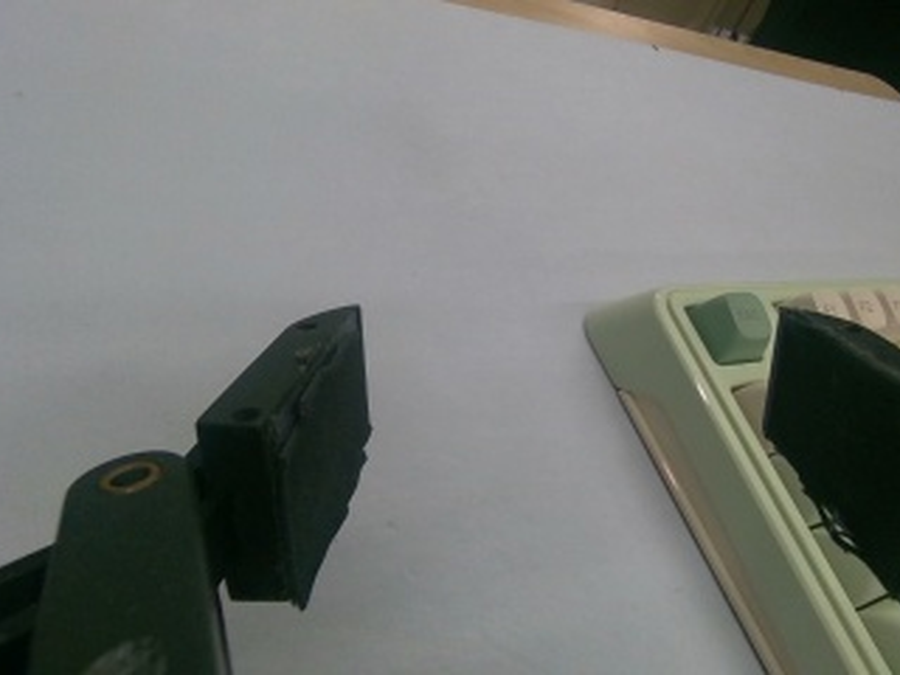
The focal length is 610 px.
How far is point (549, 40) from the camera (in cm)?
34.0
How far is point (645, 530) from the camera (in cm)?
15.8
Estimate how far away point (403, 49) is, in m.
0.273
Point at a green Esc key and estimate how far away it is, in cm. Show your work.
Position in the image: (732, 322)
Opposite edges: (721, 295), (745, 361)
Span in the image = √((745 - 721)² + (361 - 295)²) = 70 px
Physical span ≈ 1.9 cm
Distance from the camera = focal length · physical span / span in the image = 610 · 1.9 / 70 = 16.6 cm
